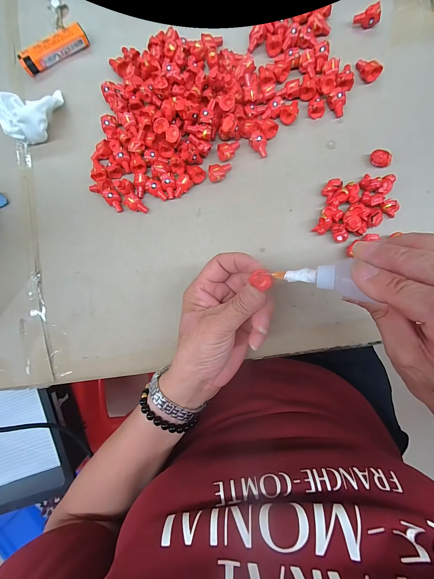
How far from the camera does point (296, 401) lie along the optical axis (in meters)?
0.27

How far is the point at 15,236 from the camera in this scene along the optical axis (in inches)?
10.97

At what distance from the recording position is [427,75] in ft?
0.84

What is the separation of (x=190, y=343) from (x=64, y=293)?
17.2 cm

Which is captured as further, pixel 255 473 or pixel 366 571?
pixel 255 473

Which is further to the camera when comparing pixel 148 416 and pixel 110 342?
pixel 110 342

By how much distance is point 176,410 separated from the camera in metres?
0.23

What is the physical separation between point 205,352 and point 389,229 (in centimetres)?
22.8

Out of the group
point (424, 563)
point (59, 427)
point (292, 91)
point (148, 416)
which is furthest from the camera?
point (59, 427)

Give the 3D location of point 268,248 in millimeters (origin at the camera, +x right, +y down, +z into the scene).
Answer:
(57, -45, 262)

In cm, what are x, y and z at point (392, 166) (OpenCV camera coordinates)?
(18.6, -13.0, 25.4)

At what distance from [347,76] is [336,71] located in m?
0.01

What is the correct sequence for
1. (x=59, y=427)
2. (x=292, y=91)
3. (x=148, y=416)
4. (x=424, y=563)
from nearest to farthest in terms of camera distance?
(x=424, y=563)
(x=148, y=416)
(x=292, y=91)
(x=59, y=427)

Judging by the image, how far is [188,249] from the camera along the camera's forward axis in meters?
0.27

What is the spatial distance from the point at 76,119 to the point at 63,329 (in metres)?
0.25

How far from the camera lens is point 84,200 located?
0.27 m

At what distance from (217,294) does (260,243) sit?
8.3cm

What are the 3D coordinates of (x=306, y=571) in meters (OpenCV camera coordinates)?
(0.054, 0.172, 0.146)

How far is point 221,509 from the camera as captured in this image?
165mm

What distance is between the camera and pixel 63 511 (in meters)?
0.25

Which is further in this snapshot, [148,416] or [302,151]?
[302,151]

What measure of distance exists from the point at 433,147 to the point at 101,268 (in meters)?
0.38

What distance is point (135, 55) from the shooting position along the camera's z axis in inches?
10.74
